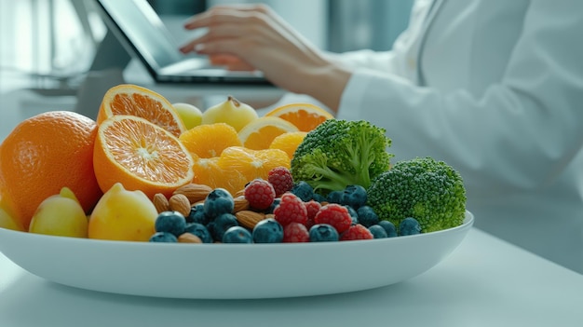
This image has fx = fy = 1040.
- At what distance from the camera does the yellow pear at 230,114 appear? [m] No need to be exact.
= 0.89
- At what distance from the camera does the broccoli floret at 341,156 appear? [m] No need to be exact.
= 0.75
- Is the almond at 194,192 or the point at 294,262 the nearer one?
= point at 294,262
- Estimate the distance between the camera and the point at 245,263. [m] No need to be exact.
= 0.61
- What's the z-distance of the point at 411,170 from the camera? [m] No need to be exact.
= 0.74
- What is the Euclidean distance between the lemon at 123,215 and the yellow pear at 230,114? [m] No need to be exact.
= 0.26
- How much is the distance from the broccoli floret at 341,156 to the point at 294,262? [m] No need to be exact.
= 0.16
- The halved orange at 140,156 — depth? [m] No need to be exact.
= 0.73
